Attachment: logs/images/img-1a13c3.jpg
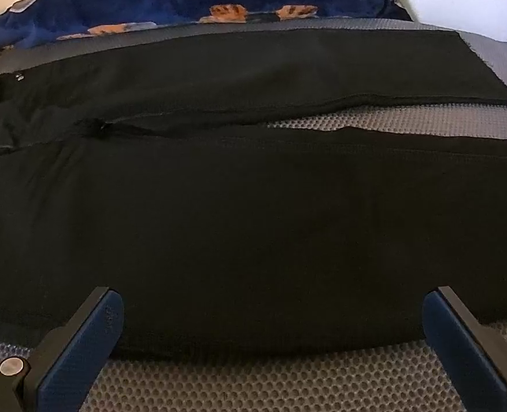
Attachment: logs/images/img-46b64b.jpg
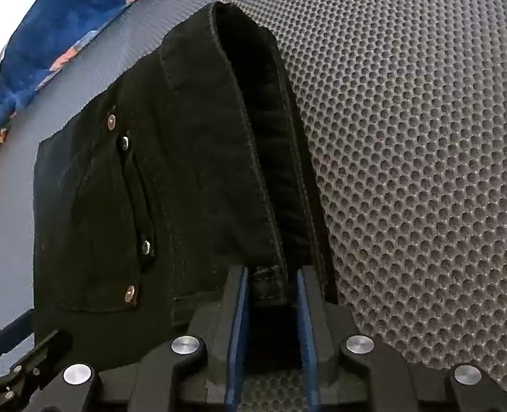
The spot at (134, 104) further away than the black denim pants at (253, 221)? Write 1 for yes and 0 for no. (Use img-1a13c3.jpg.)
1
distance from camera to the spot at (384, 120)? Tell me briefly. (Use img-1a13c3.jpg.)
33.4 cm or so.
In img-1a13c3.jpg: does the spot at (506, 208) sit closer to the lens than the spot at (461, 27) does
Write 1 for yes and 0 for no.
1
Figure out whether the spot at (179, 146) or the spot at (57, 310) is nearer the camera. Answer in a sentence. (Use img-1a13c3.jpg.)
The spot at (57, 310) sits closer.
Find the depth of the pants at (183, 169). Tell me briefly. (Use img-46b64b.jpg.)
About 16.8 cm from the camera.
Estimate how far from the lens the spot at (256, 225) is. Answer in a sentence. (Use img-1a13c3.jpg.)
The spot at (256, 225) sits about 25.9 cm away.
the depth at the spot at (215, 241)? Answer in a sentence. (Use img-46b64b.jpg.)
That's 14.8 cm.
